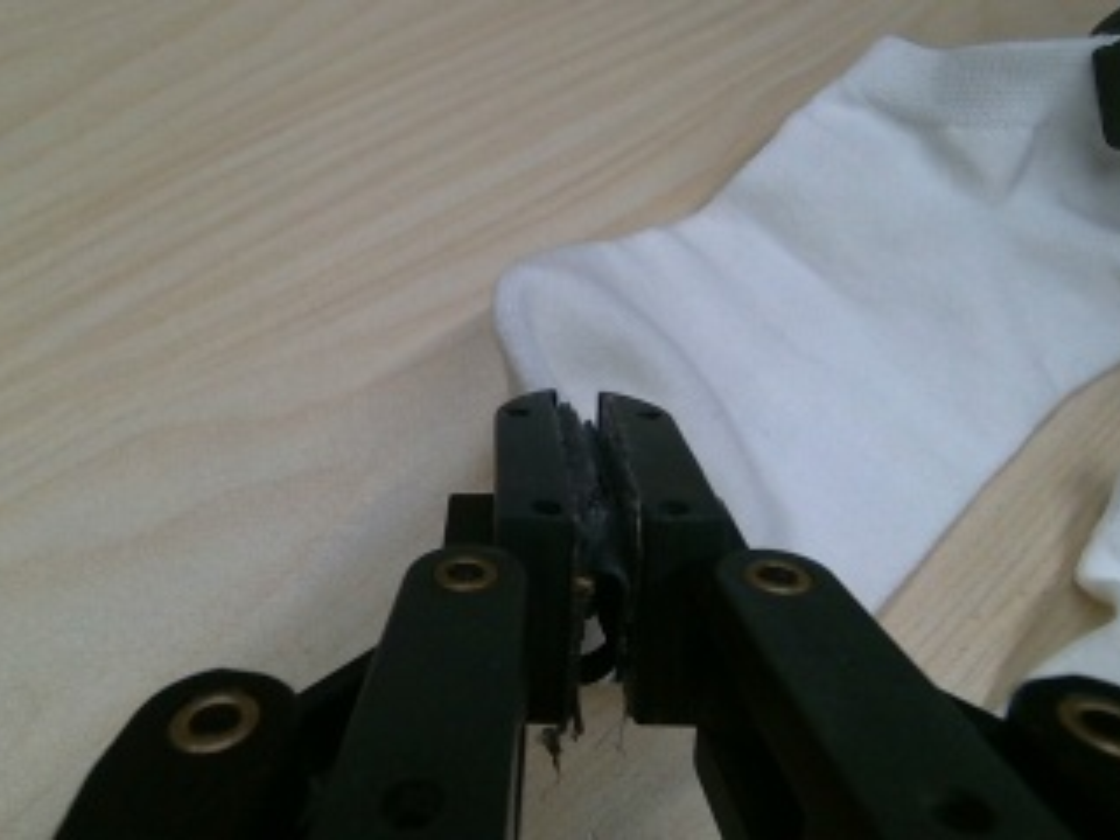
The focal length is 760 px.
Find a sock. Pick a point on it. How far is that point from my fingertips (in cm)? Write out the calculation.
Where the fingertips would meet: at (583, 463), depth ≈ 11.2 cm
Sock: at (929, 264), depth ≈ 16.7 cm
Ahead = object depth - fingertip depth = 16.7 - 11.2 = 5.5 cm
Right of the fingertips ≈ 8.2 cm
Down from the fingertips ≈ -4.1 cm
Total distance = √(ahead² + right² + down²) = √(5.5² + 8.2² + (-4.1)²) = 10.7 cm
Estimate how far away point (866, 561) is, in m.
0.124
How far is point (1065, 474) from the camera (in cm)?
15.0
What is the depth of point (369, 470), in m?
0.134
